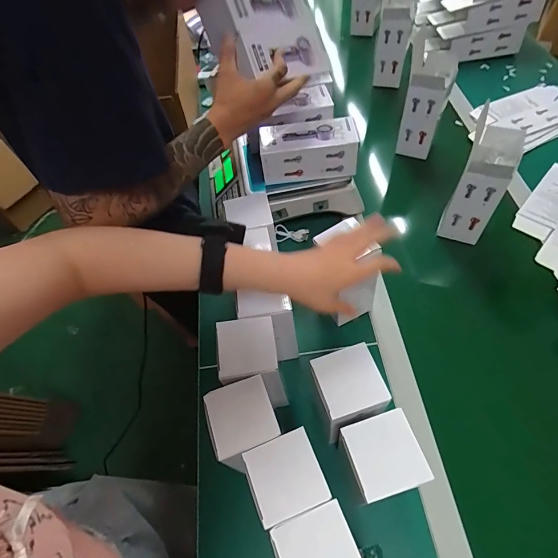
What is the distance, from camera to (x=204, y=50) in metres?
1.149

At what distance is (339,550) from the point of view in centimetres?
33.6

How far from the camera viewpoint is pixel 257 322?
1.491 feet

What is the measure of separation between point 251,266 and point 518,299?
1.865 feet

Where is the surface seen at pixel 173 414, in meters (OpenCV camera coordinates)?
(-0.322, 0.413, 1.126)

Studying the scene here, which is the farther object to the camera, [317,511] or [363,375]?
[363,375]

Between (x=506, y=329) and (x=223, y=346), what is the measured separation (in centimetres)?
55.8

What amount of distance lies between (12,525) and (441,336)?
739mm

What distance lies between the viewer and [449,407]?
0.729m

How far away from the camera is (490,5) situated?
919 mm

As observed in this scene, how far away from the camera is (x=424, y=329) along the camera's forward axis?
2.544 feet

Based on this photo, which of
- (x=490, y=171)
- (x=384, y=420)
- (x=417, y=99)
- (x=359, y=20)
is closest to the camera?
(x=384, y=420)

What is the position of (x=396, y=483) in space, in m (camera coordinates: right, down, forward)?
(0.114, 0.199, 0.359)

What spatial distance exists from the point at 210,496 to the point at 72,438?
2.649 ft

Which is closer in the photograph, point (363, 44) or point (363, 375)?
point (363, 375)

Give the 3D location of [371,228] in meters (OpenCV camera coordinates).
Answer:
(0.104, -0.057, 0.414)

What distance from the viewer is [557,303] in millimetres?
653

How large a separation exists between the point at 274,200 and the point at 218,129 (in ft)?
0.619

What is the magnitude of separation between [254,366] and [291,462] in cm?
10.9

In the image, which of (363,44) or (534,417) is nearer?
(534,417)

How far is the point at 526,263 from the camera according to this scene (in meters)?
0.681

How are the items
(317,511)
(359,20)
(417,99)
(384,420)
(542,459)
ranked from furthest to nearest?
(359,20) → (417,99) → (542,459) → (384,420) → (317,511)

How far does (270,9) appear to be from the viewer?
53.7 centimetres
